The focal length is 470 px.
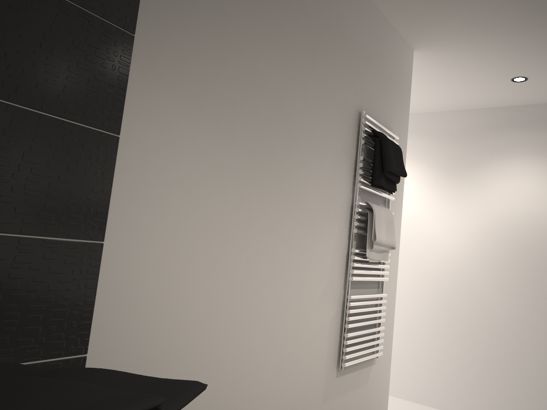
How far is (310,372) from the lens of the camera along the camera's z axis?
2.08m

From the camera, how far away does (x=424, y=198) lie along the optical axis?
421 centimetres

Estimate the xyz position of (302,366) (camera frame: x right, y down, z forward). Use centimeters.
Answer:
(12, 76, 202)

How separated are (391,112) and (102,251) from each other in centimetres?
205

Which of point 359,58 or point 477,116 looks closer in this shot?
point 359,58

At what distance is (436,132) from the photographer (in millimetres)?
4252

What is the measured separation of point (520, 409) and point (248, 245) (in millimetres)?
3047

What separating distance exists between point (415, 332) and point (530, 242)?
1196mm

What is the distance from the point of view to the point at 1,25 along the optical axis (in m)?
1.00

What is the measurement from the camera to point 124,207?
4.15ft

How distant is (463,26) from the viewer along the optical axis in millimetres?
2724

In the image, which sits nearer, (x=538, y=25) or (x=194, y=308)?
(x=194, y=308)

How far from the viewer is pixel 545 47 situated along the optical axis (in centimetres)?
287

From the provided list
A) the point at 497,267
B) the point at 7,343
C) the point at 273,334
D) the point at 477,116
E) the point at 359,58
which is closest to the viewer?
the point at 7,343

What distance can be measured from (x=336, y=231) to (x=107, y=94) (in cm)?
134

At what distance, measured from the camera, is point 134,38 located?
4.20 ft

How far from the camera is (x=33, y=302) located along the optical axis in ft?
3.50

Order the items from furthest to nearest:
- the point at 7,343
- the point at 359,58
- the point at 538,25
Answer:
the point at 538,25 > the point at 359,58 > the point at 7,343

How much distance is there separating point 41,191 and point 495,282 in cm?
363

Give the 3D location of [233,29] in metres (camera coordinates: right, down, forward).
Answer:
(-0.14, -0.55, 1.62)

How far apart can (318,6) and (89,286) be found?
153 centimetres

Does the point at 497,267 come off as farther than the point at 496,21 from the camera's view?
Yes

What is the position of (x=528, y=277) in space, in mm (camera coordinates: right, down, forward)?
(1971, 680, 3659)
